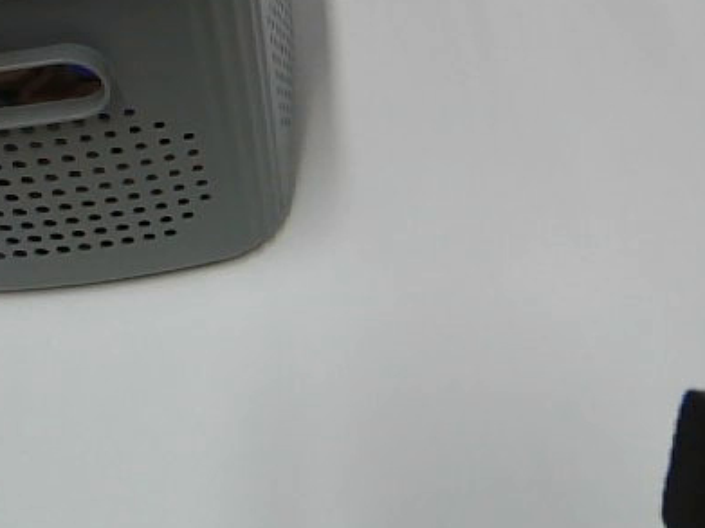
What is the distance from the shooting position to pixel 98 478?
388mm

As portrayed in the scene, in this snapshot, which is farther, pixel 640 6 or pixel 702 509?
pixel 640 6

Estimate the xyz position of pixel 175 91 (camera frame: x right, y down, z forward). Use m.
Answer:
(-0.071, -0.069, 0.352)

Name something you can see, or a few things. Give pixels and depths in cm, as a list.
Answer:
- grey perforated basket (53, 173): 37.6 cm

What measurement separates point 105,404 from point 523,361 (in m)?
0.193

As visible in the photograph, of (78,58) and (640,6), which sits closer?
(78,58)

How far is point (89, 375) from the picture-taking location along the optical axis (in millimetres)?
420

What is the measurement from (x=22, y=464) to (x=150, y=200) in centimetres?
12.9

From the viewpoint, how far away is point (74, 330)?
436mm

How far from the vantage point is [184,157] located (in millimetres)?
384

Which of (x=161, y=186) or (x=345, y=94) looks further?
(x=345, y=94)

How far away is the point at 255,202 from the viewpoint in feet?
1.401

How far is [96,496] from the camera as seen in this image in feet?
1.257

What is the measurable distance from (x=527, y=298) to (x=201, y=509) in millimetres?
181

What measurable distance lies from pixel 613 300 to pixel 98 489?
0.825ft

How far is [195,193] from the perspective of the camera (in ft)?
1.327

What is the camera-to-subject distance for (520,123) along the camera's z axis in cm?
50.8

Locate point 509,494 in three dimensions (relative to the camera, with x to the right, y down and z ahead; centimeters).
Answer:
(6.4, 9.5, 37.6)
